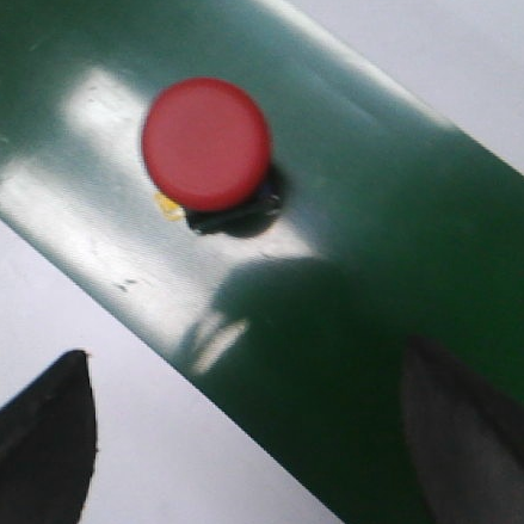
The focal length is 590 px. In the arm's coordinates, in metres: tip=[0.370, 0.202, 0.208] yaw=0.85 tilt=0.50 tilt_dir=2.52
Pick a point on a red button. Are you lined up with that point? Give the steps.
Red button: at (205, 143)
Going straight down, the gripper lands at: (269, 348)
Error right in the image ≈ -0.015 m
Error up in the image ≈ 0.064 m
Image right, in the arm's axes = (cos(yaw), sin(yaw)) = (cos(0.85), sin(0.85)) = (0.660, 0.751)
Image up, in the arm's axes = (-sin(yaw), cos(yaw)) = (-0.751, 0.660)
Move = error right * image right + error up * image up = -0.015 * (0.660, 0.751) + 0.064 * (-0.751, 0.660) = (-0.058, 0.031) m
Target = tip + move = (0.370, 0.202) + (-0.058, 0.031) = (0.312, 0.233) m
Length of the move = sqrt((-0.058)^2 + 0.031^2) = 0.066 m
Lined up (within 0.02 m)? 0.066 >= 0.02, so no
